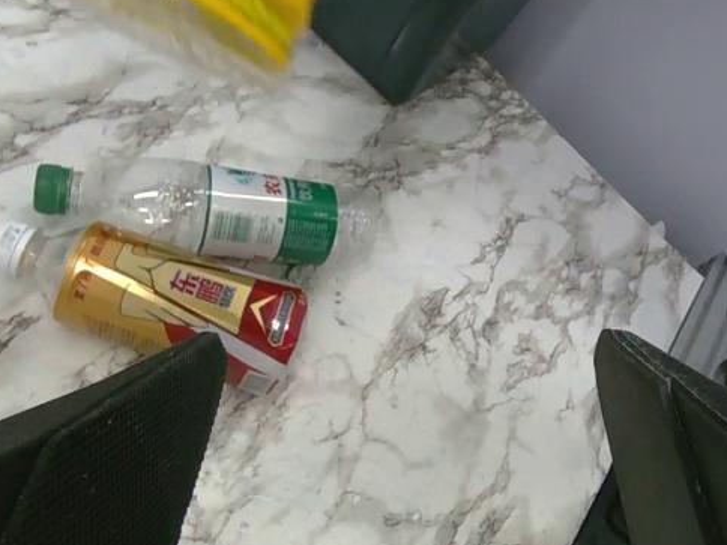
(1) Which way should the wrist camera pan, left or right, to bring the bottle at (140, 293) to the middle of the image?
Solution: Left
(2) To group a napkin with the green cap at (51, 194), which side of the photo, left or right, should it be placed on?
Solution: Left
